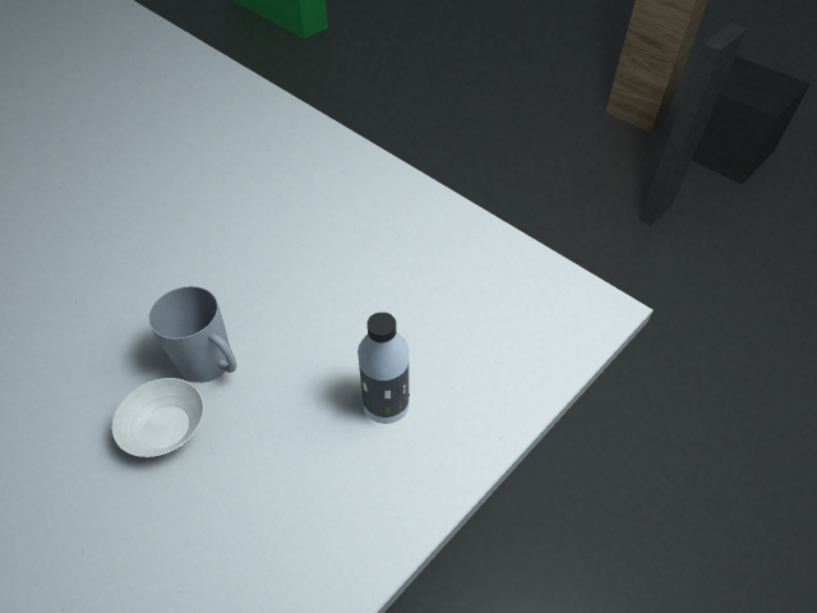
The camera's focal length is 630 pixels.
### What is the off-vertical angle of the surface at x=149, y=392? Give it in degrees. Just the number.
39

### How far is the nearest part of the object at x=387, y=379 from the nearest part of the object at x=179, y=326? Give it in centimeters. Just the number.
15.1

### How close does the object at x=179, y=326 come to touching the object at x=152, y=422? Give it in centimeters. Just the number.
1.4

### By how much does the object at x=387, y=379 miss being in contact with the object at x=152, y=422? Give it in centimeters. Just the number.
18.2

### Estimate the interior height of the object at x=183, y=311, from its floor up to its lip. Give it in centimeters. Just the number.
9.4

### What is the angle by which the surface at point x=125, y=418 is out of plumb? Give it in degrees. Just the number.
40

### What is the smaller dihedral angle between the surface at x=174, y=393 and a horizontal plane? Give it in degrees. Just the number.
48

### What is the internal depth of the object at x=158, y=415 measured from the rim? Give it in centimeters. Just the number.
2.7

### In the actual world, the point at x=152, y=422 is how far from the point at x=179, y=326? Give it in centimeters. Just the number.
12.1

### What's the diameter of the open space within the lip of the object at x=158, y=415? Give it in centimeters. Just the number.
9.9

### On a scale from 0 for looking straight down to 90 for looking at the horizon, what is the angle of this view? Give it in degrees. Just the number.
40

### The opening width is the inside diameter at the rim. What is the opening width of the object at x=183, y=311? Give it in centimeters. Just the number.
7.6

